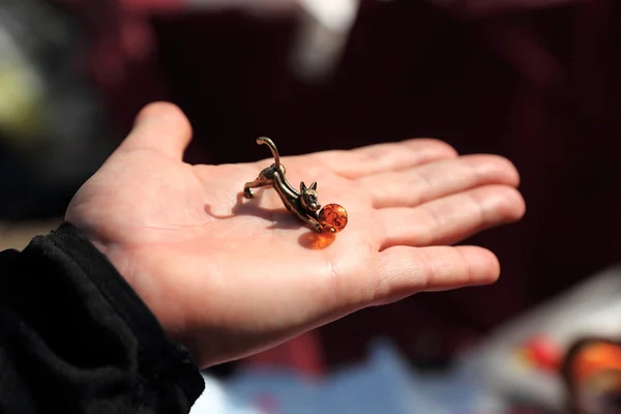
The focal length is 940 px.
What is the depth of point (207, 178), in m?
0.322
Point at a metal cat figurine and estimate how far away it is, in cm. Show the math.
Position in the image: (287, 191)
Endpoints: (257, 139), (321, 231)
Apparent size = √((321 - 257)² + (231 - 139)²) = 112 px
Real size ≈ 3.7 cm
Distance = focal length · real size / apparent size = 940 · 3.7 / 112 = 31.1 cm
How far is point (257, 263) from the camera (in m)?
0.287
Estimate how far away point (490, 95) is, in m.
0.457
